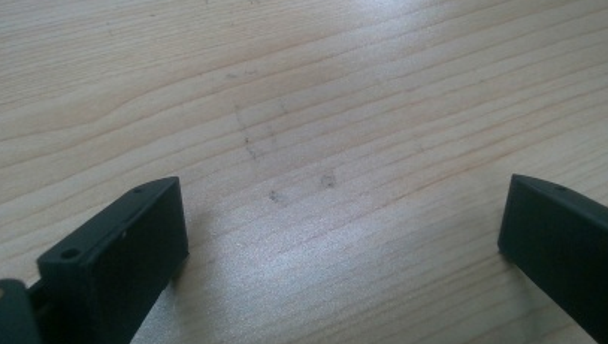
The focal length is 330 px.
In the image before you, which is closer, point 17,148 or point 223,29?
point 17,148

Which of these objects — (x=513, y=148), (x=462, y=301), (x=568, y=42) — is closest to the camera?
(x=462, y=301)

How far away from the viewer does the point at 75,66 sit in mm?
130

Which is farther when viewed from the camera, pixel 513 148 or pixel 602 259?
pixel 513 148

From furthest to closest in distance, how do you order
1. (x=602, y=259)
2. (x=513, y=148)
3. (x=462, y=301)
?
(x=513, y=148), (x=462, y=301), (x=602, y=259)

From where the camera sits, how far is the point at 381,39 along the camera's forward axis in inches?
5.31

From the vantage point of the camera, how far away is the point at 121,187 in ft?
0.355

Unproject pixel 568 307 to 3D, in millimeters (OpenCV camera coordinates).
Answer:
(57, 29, 69)

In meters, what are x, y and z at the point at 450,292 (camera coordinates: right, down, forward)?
(0.043, 0.035, 0.094)

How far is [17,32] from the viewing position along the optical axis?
0.137 metres

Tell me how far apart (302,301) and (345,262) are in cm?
1.7

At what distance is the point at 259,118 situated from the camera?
119 millimetres

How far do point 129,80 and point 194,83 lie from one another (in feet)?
0.086

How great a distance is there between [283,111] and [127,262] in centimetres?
7.4

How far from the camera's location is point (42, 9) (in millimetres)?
143

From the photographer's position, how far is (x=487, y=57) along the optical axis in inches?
5.15

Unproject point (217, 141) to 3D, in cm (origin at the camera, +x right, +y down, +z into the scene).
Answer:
(-3.1, -1.1, 11.5)

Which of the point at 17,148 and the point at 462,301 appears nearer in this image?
the point at 462,301

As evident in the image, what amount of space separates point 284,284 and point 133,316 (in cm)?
4.1

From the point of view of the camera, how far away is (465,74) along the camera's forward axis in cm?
12.7

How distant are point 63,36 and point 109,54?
0.024 meters

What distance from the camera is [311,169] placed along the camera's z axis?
110mm
